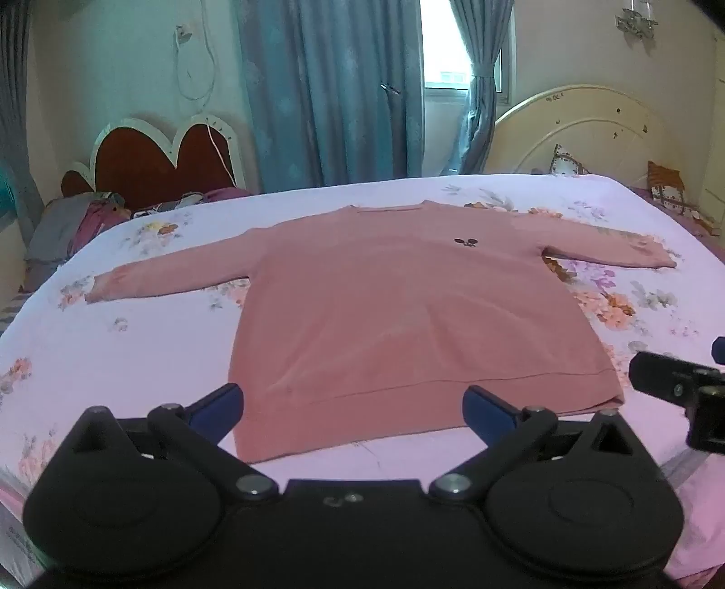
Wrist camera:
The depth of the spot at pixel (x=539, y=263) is 20.3 in.
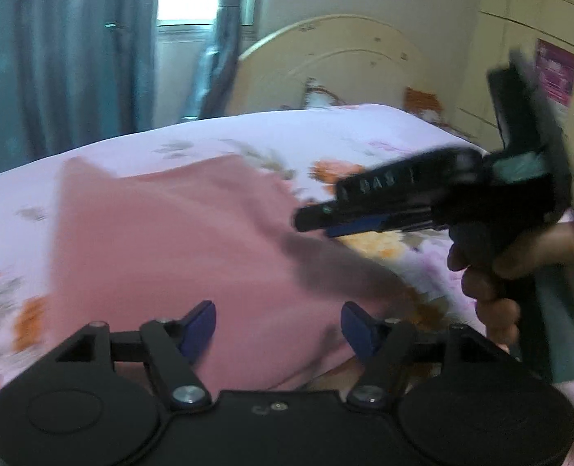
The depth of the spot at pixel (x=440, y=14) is 60.3 in.
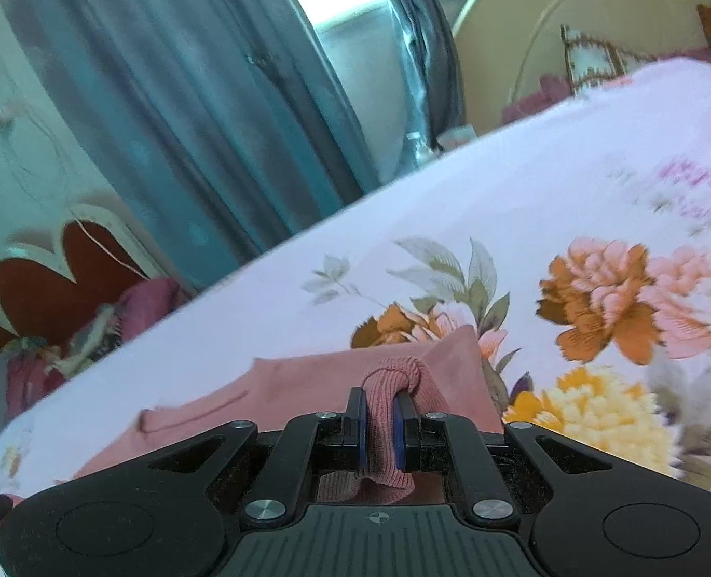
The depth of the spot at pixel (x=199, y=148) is 43.4 in.
